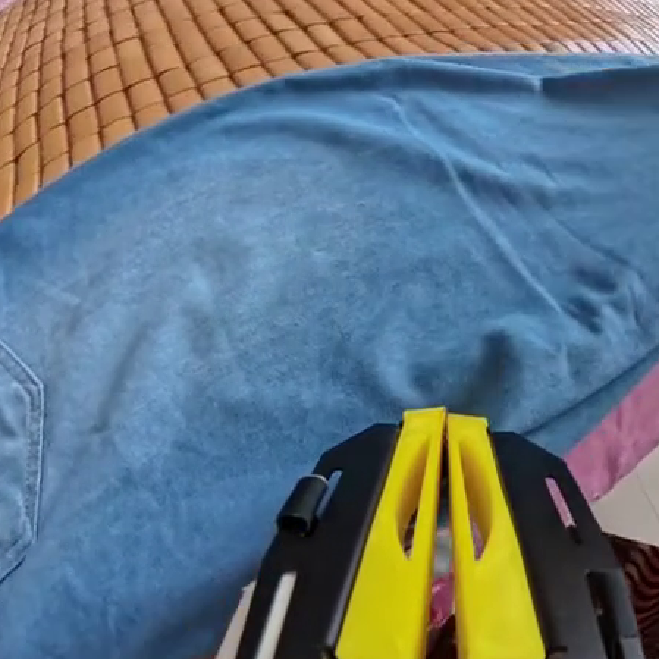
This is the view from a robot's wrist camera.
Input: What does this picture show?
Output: A gripper with yellow fingers is held over a blue garment lying on a brown mat.
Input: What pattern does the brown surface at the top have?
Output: It is made up of rows of small rectangular tiles.
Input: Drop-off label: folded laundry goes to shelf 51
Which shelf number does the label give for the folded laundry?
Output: The label gives shelf 51.
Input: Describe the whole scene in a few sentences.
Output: A piece of blue denim-like clothing is spread over a brown tiled mat, with some pink fabric showing at the right. A black and yellow gripper reaches in from the bottom of the view. A bit of pale floor and a dark reddish patterned material are visible at the lower right.
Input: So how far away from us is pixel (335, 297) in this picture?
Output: Its depth is about 22 centimeters.
